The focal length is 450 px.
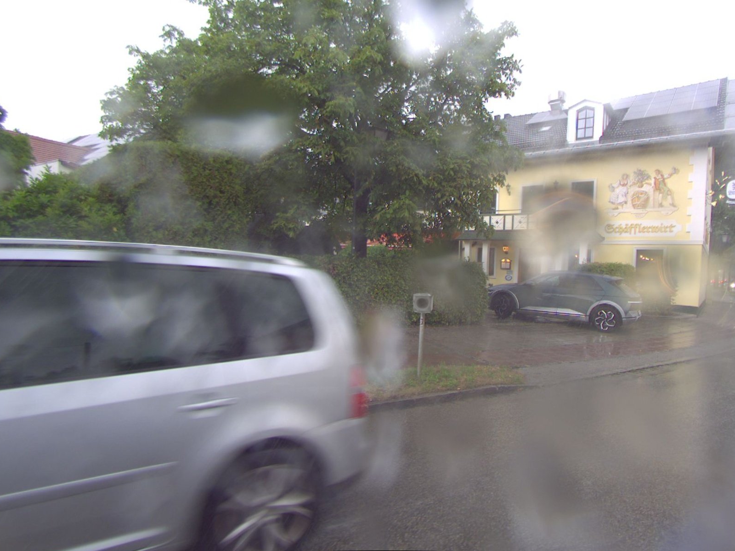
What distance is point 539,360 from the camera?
7982 mm

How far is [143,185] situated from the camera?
763cm

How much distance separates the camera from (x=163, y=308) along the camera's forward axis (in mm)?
2242

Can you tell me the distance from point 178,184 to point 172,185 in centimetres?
11

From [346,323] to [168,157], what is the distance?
20.9 ft

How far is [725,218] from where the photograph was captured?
29474 millimetres

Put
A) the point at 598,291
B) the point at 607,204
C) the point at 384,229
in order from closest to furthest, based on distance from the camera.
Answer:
1. the point at 384,229
2. the point at 598,291
3. the point at 607,204

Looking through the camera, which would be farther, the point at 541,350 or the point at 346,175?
the point at 346,175

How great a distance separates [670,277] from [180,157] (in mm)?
17642

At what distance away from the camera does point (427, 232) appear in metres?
12.3

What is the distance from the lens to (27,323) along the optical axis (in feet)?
6.35

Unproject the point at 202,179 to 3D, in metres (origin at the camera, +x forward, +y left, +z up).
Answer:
(8.13, 2.89, 1.63)

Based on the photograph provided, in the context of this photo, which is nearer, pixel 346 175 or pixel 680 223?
pixel 346 175

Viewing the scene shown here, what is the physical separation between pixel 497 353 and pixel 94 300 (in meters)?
7.40

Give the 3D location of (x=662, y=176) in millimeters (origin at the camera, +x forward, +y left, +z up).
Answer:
(18146, -12153, 3935)

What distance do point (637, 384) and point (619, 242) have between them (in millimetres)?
5844

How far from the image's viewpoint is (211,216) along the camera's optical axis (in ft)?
27.6

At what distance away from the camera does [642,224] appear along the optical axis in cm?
1860

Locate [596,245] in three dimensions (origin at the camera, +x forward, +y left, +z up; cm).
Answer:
(1974, -1023, 128)

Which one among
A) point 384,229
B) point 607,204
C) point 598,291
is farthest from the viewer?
point 607,204

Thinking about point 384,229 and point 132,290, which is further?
point 384,229

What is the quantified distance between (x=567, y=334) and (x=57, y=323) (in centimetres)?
1110

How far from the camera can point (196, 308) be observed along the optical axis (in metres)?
2.25
